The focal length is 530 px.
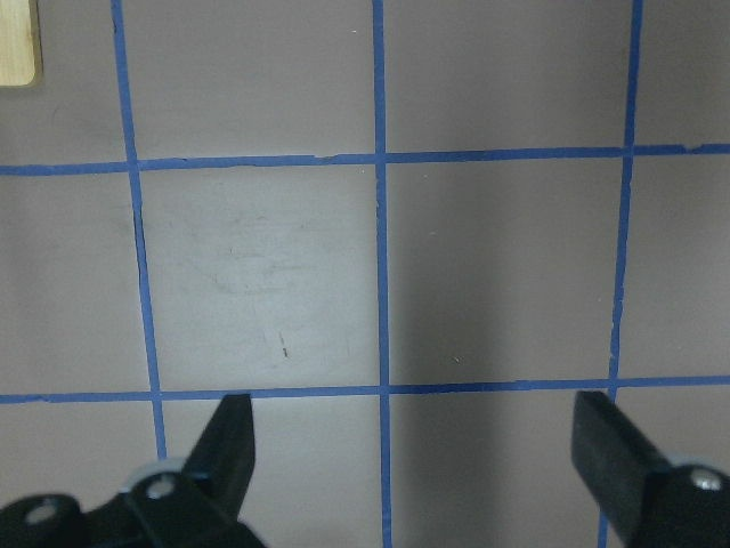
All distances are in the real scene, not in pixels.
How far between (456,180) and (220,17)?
268 mm

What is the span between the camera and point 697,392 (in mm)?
566

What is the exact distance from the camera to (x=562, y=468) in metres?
0.583

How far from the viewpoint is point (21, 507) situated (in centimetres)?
9.2

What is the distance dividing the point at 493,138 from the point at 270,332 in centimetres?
29.5

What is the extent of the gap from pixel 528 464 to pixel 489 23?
45.3 centimetres

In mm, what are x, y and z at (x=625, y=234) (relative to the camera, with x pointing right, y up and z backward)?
(251, 38, -533)

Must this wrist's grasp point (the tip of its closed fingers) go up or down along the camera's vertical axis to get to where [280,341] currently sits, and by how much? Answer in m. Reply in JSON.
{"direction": "down", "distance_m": 0.034}

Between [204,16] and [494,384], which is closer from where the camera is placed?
[204,16]

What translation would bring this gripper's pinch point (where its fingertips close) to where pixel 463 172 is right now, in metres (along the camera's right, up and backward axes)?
(0.076, 0.135, -0.361)

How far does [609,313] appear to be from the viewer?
0.549 m

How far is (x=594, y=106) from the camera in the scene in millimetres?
509

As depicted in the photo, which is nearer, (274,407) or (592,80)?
(592,80)

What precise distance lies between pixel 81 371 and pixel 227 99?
1.050 feet

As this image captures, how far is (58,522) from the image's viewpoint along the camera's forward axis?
3.54 inches

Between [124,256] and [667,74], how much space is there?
55.6 centimetres

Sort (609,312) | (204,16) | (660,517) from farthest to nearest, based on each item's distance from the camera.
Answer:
(609,312) > (204,16) > (660,517)

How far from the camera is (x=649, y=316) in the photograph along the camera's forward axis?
21.66 inches

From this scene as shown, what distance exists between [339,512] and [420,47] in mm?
491

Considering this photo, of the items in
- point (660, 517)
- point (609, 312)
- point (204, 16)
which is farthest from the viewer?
point (609, 312)

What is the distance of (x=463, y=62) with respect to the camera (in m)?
0.500

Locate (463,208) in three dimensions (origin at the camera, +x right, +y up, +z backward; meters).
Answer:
(0.088, 0.063, -0.527)

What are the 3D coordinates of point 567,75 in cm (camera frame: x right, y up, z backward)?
(18.2, 18.5, -50.3)

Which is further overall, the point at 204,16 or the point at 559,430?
the point at 559,430

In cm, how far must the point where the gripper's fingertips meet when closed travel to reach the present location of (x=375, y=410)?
42.4

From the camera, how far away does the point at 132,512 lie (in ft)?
0.303

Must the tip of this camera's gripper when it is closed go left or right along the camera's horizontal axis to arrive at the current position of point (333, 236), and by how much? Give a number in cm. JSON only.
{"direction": "left", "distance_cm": 5.2}
